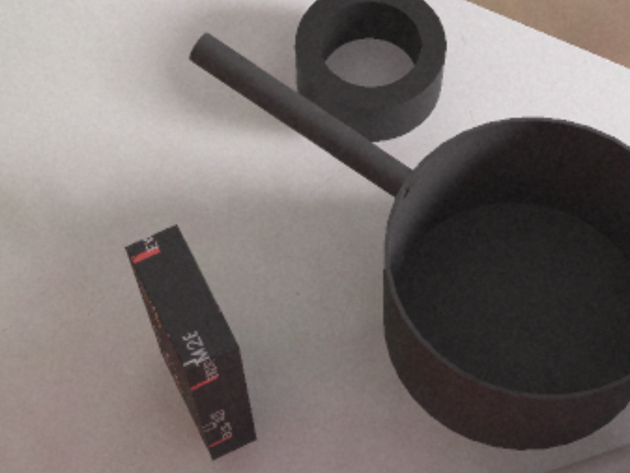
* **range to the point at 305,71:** 97.6 cm
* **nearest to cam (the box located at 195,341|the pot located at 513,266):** The box
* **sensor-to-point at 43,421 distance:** 90.9 cm
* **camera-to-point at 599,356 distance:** 91.9 cm
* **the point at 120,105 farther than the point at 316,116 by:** 15.7 cm
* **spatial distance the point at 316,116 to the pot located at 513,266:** 19.5 cm
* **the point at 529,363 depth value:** 91.7 cm
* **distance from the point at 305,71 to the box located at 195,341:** 30.2 cm
